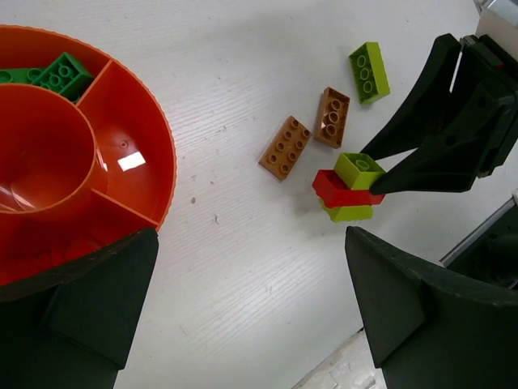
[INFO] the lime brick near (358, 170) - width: 39 mm.
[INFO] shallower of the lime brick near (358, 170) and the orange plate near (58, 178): The orange plate.
